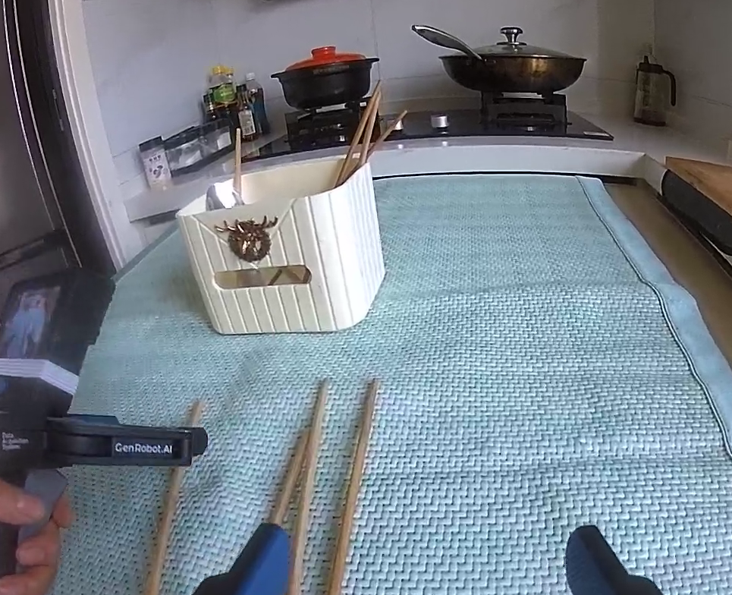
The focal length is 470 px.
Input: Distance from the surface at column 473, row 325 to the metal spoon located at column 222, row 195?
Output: 28.4 centimeters
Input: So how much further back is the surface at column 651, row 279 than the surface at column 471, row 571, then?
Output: 22.2 centimeters
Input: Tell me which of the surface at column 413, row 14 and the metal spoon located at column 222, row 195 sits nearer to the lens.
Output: the metal spoon located at column 222, row 195
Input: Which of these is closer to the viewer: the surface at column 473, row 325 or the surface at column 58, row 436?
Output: the surface at column 58, row 436
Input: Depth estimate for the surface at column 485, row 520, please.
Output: 22.4 centimeters
